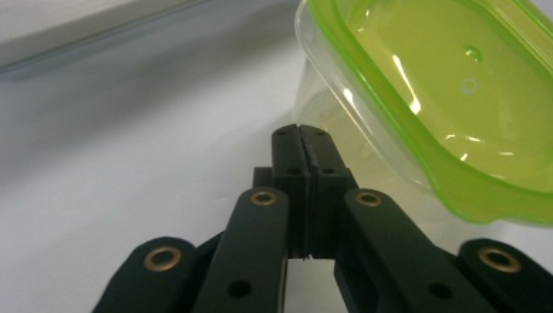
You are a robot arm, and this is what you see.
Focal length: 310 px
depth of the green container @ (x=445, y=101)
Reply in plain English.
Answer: About 166 millimetres from the camera.
